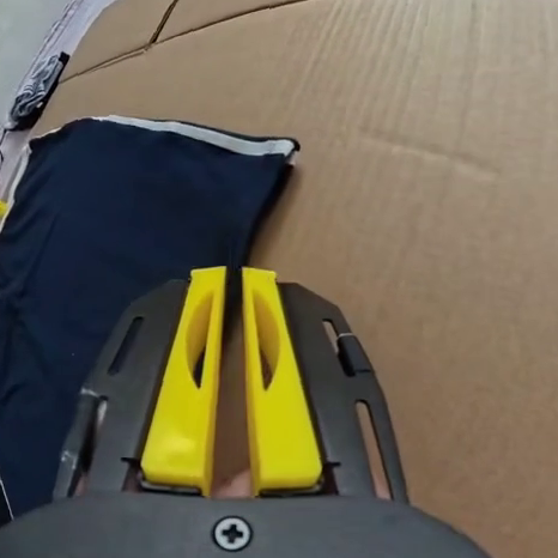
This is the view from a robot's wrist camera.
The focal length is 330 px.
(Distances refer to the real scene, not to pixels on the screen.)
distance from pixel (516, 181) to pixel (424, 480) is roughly 18.2 centimetres
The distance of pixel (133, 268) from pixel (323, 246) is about 20.8 centimetres.
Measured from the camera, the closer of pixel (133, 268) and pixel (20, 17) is pixel (133, 268).
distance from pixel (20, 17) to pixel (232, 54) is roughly 177.9 centimetres
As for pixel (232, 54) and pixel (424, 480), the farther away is pixel (232, 54).
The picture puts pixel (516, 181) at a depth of 17.5 centimetres.
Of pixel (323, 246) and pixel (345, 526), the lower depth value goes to pixel (345, 526).
